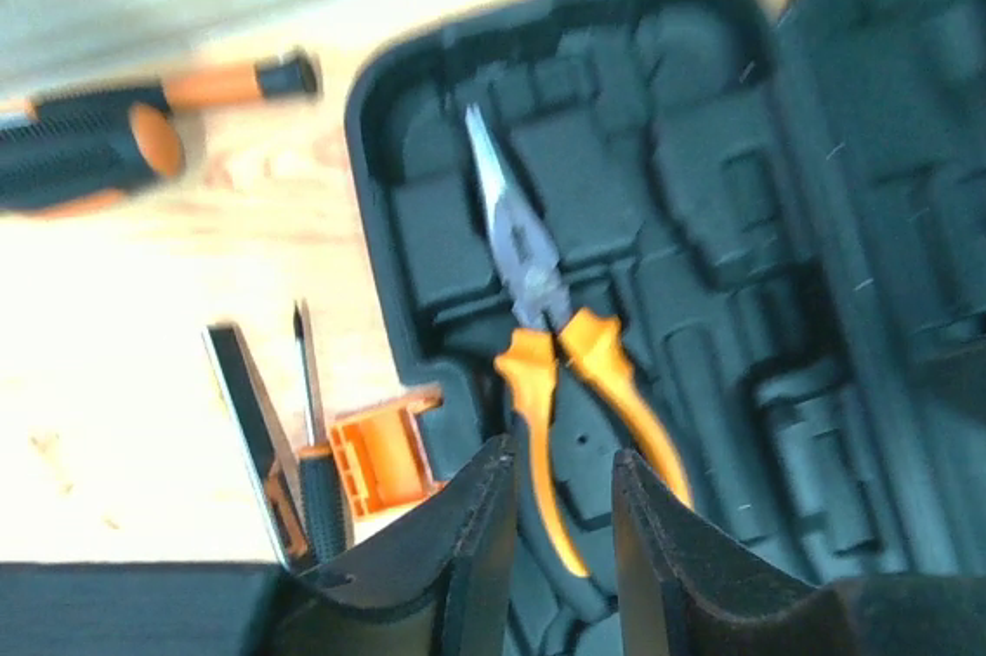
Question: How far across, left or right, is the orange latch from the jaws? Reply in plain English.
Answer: 67 millimeters to the left to line up with the orange latch.

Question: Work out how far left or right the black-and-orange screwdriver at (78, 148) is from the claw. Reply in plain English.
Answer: Roughly 154 millimeters to the left for the black-and-orange screwdriver at (78, 148).

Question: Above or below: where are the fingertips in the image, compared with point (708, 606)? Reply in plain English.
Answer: The fingertips appear above point (708, 606) in the image.

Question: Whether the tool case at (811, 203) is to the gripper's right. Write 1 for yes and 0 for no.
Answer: 1

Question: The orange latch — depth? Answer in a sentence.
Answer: The camera is 238 millimeters from the orange latch.

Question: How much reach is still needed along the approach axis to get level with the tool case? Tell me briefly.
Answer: 106 millimeters.

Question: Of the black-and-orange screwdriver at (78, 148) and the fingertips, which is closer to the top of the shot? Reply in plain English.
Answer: The black-and-orange screwdriver at (78, 148) is nearer the top of the shot than the fingertips.

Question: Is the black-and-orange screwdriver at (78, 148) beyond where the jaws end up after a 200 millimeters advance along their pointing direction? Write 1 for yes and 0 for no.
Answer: 0

